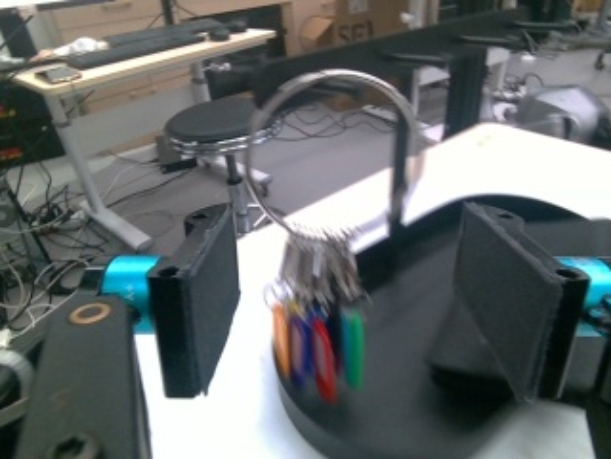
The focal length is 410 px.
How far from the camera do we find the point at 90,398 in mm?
52

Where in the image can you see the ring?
(260, 121)

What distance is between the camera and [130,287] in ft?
0.268

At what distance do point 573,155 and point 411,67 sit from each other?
0.406 metres

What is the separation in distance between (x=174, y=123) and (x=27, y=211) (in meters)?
1.124

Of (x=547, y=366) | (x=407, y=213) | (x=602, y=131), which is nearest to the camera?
(x=547, y=366)

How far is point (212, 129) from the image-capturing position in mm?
1024

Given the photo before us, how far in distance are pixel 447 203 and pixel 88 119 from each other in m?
1.504

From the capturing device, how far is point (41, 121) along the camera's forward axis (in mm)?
2155

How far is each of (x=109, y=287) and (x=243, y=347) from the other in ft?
0.768

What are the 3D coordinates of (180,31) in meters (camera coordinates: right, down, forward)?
(-0.448, -0.709, 1.476)

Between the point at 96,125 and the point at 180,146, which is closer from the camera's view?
the point at 180,146

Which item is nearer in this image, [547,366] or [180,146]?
[547,366]

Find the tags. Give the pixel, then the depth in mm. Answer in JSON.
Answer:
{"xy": [321, 339], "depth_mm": 226}

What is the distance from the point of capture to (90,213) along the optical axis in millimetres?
1644

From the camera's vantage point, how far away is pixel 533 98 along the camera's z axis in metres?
1.777

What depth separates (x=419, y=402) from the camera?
25.5cm

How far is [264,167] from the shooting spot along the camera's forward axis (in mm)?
1968

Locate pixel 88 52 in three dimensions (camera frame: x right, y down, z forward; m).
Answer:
(-0.672, -0.548, 1.277)
